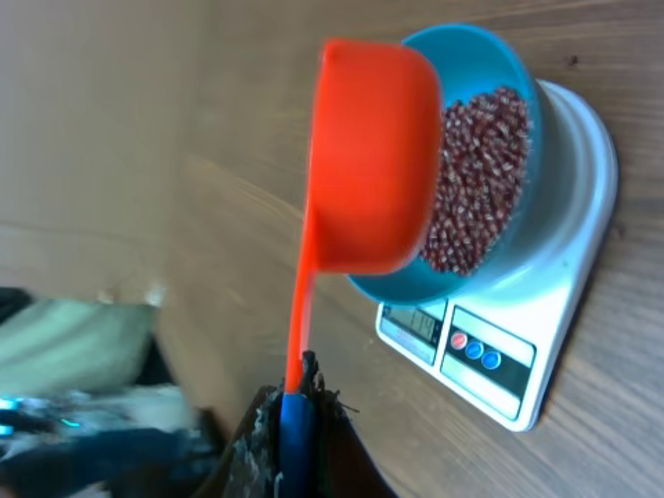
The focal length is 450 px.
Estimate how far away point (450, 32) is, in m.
0.257
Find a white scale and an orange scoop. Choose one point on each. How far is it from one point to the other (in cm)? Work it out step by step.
White scale: at (483, 338), depth: about 30.7 cm
Orange scoop: at (378, 105), depth: about 9.8 cm
Gap in the image plane: about 14.0 cm
Depth gap = 30.7 - 9.8 = 20.9 cm
Total distance = sqrt(gap in the image plane^2 + depth gap^2) = sqrt(14.0^2 + 20.9^2) = 25.2 cm
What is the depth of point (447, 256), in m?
0.305
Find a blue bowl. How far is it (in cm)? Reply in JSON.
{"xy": [476, 62], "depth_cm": 27.7}
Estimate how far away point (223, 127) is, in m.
0.831
